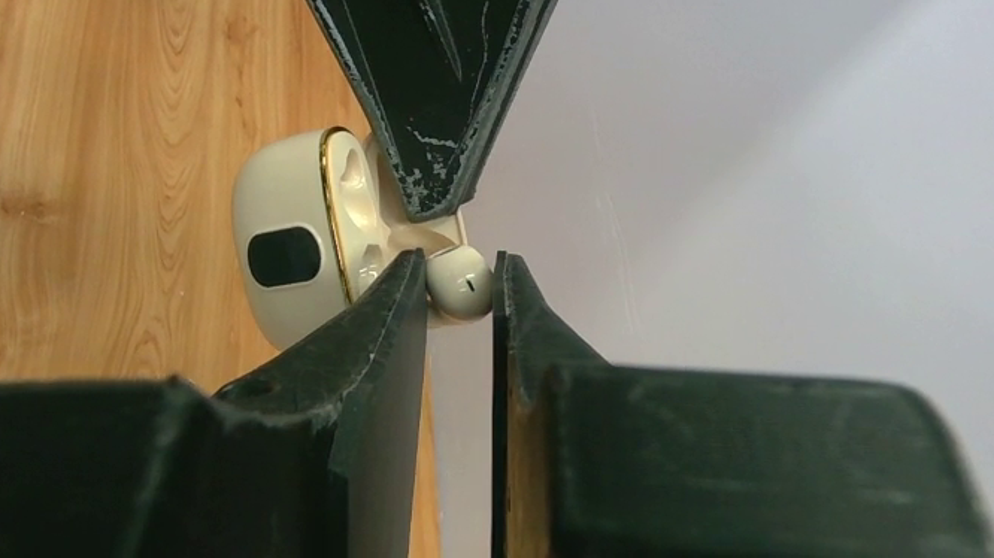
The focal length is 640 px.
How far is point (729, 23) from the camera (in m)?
0.633
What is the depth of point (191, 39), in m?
0.554
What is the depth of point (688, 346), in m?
0.573
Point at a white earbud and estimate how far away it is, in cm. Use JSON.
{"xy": [457, 273], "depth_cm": 14.2}
